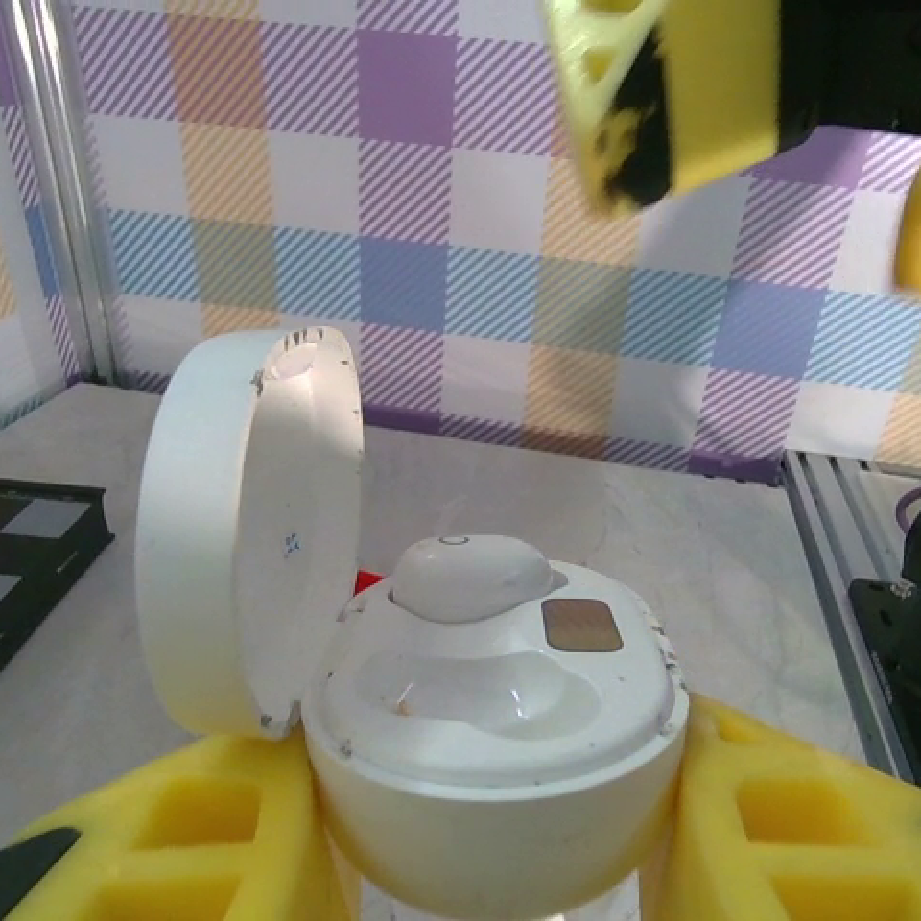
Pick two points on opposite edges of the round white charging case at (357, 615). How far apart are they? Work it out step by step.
Physical size ≈ 5.7 cm
Edge pixels: (152, 434), (637, 861)
Apparent size = √((637 - 152)² + (861 - 434)²) = 646 px
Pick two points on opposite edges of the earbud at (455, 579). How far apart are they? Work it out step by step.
Physical size ≈ 1.9 cm
Edge pixels: (394, 579), (553, 579)
Apparent size = 553 - 394 = 159 px
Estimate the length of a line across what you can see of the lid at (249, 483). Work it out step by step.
Physical size ≈ 3.7 cm
Edge pixels: (238, 734), (256, 331)
Apparent size = √((256 - 238)² + (734 - 331)²) = 403 px
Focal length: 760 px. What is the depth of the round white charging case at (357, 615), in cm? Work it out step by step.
Depth = focal length × physical size / apparent size = 760 × 5.7 / 646 = 6.7 cm
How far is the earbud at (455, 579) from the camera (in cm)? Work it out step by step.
Depth = focal length × physical size / apparent size = 760 × 1.9 / 159 = 9.1 cm
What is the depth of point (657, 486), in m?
0.674
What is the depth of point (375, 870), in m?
0.068
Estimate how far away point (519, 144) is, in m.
0.665
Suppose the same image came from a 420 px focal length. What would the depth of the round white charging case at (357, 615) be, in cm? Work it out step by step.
Depth = focal length × physical size / apparent size = 420 × 5.7 / 646 = 3.7 cm
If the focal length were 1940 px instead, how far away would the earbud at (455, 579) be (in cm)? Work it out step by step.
Depth = focal length × physical size / apparent size = 1940 × 1.9 / 159 = 23.2 cm
